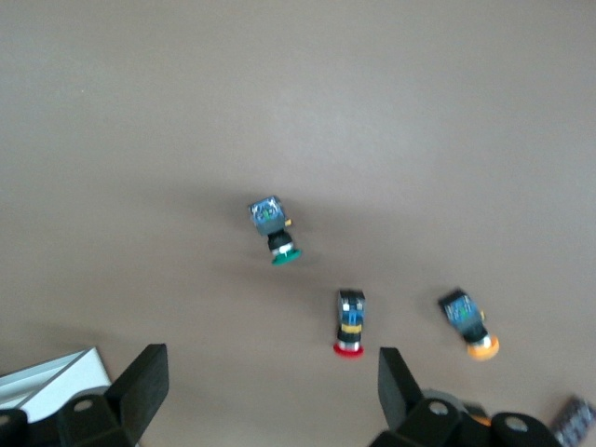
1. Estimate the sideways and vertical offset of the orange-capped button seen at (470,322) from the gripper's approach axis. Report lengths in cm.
right 21.8 centimeters, then down 8.8 centimeters
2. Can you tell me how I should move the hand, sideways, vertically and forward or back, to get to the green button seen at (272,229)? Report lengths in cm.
left 1.9 centimeters, then up 2.5 centimeters, then forward 26.0 centimeters
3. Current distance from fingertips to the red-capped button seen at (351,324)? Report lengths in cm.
28.1 centimeters
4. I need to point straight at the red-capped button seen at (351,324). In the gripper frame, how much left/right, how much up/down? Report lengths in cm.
right 7.4 centimeters, then down 8.9 centimeters
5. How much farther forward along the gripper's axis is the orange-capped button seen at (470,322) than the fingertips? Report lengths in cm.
25.7 centimeters
